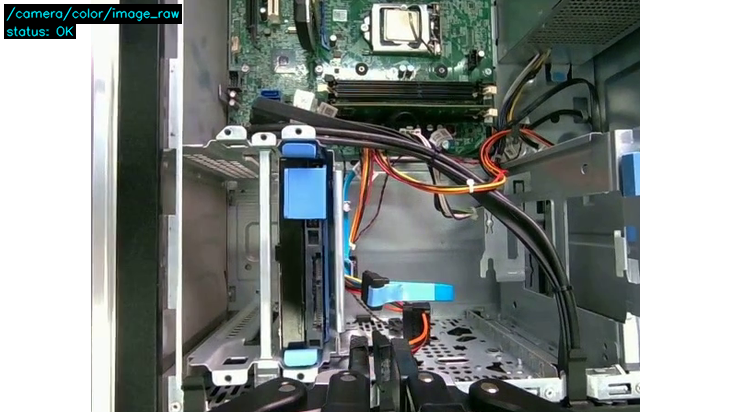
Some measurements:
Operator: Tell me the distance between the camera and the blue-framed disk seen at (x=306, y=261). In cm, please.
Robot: around 18.8 centimetres
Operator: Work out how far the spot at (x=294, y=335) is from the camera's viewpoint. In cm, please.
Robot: around 18.4 centimetres
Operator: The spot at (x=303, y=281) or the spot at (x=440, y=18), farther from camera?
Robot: the spot at (x=440, y=18)
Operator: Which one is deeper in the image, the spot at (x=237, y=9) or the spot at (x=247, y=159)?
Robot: the spot at (x=237, y=9)
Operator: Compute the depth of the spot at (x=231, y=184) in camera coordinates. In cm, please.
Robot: around 33.0 centimetres
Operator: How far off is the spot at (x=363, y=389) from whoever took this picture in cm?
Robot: around 10.2 centimetres
